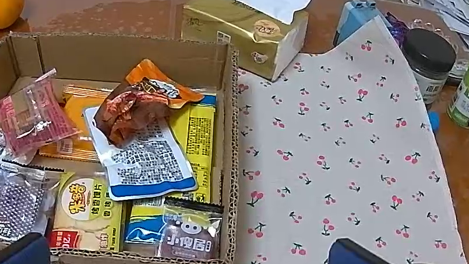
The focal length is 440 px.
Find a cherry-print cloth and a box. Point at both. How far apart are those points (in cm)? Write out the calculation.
Cherry-print cloth: at (339, 153), depth ~ 44.3 cm
Box: at (268, 42), depth ~ 47.4 cm
Gap in the image plane ~ 14.2 cm
Depth gap = 47.4 - 44.3 = 3.1 cm
Total distance = sqrt(gap in the image plane**2 + depth gap**2) = sqrt(14.2**2 + 3.1**2) = 14.5 cm
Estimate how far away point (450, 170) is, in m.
0.438
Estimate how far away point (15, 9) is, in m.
0.546
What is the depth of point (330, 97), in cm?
50.2
